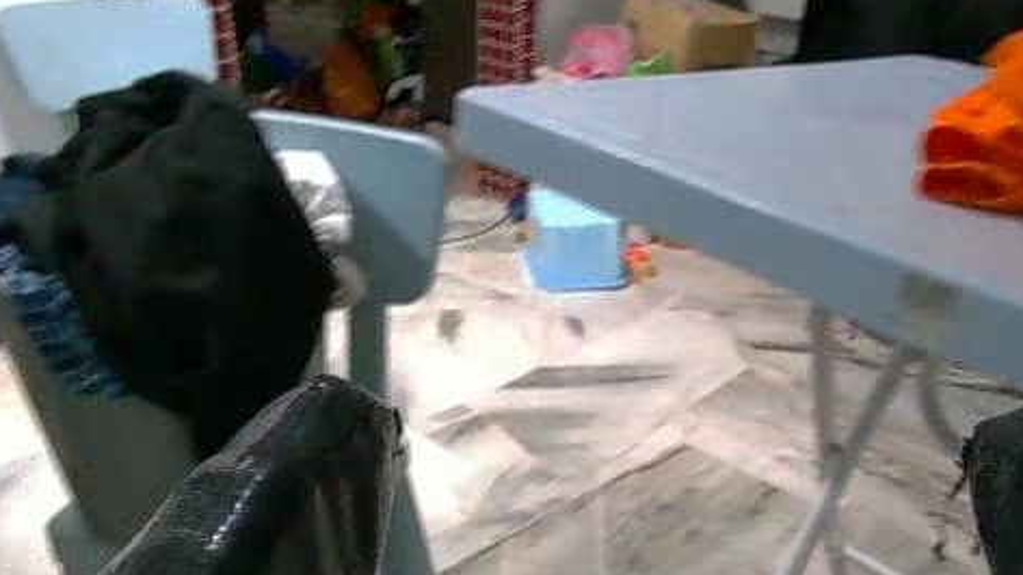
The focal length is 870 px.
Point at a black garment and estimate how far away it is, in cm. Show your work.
Location: (171, 225)
Endpoints: (86, 322), (279, 176)
Apparent size = √((279 − 86)² + (322 − 176)²) = 242 px
Real size ≈ 18.2 cm
Distance from the camera = focal length × real size / apparent size = 870 × 18.2 / 242 = 65.4 cm
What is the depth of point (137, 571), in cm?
6.2
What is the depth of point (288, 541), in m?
0.071
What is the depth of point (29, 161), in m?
0.789
